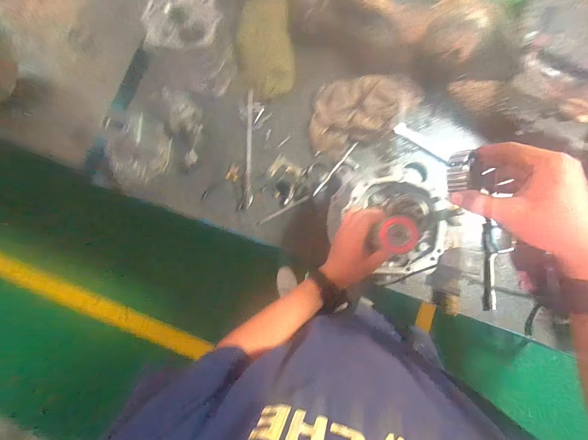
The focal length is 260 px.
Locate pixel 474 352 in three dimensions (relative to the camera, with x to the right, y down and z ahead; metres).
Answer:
(0.876, 0.644, 1.263)

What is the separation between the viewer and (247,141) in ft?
2.517

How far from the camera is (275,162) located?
0.766m

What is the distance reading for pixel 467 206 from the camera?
28.6 centimetres

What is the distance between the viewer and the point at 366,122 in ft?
2.478

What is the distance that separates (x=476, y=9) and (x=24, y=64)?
1.179 meters

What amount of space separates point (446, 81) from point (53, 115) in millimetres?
1143

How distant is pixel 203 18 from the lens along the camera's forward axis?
641 millimetres

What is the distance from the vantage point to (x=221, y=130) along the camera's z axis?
2.479ft

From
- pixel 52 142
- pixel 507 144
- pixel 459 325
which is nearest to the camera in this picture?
pixel 507 144

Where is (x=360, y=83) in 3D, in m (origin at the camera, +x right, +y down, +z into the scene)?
(0.194, -0.394, 0.751)

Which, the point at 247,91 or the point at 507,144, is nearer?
the point at 507,144

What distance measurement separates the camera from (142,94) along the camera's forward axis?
0.731 metres

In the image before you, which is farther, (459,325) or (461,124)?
(459,325)

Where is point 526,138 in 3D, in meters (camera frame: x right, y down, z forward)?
(0.746, -0.261, 0.836)

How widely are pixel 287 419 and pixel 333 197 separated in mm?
559

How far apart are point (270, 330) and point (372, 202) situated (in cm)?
36.6

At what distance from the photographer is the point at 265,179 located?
2.479 feet

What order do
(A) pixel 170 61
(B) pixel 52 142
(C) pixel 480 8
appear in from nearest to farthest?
1. (C) pixel 480 8
2. (A) pixel 170 61
3. (B) pixel 52 142

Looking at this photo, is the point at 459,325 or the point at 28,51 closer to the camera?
the point at 28,51

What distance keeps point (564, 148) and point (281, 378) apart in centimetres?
106.7

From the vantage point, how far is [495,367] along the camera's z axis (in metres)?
1.202

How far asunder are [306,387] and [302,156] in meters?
0.607
